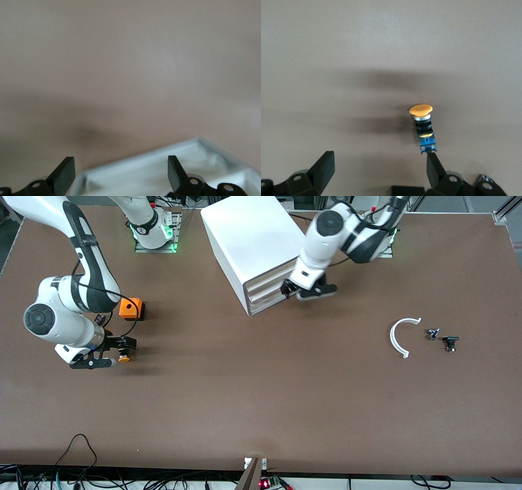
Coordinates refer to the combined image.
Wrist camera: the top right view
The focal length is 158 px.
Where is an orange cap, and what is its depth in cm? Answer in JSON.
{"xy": [420, 109], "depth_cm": 26.9}
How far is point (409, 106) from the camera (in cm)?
28.8
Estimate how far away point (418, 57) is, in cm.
26.5
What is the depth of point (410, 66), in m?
0.27
